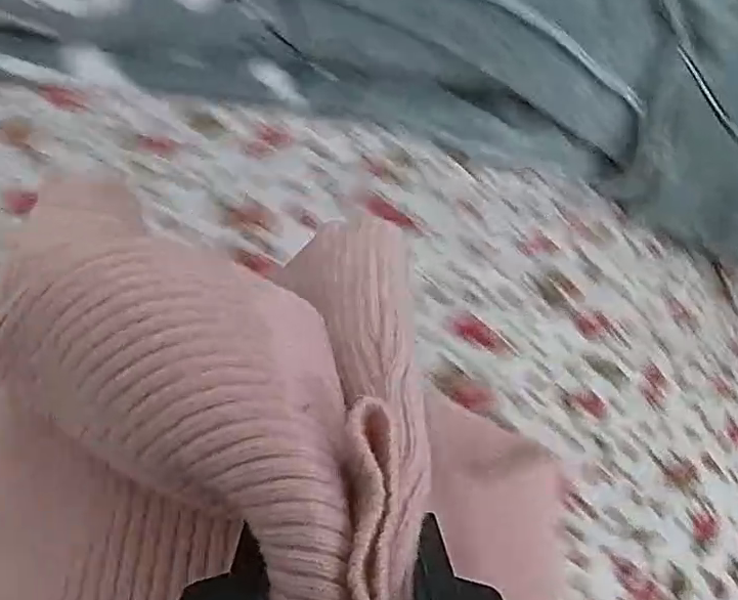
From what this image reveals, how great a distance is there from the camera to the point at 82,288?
102 millimetres

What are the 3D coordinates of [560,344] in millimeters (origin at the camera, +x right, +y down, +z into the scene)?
(118, 26, 375)

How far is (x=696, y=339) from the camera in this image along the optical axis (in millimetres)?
449

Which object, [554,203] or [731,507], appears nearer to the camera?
[731,507]

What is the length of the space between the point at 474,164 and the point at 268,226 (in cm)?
19.2

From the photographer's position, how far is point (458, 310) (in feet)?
1.172

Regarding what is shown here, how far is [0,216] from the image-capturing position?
0.290 metres

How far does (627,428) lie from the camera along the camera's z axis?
1.142ft

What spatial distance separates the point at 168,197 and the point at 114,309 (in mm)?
259

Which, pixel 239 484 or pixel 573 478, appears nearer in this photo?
pixel 239 484

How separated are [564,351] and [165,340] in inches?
12.27

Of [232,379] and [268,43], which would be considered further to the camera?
[268,43]

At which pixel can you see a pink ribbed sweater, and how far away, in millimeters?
(185,397), 97 millimeters

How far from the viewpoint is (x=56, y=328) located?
0.334ft

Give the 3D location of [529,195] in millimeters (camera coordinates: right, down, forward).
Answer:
(125, -83, 476)

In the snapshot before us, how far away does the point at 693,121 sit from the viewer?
0.463 meters

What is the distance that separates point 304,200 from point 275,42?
0.124 m

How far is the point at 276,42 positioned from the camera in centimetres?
40.6
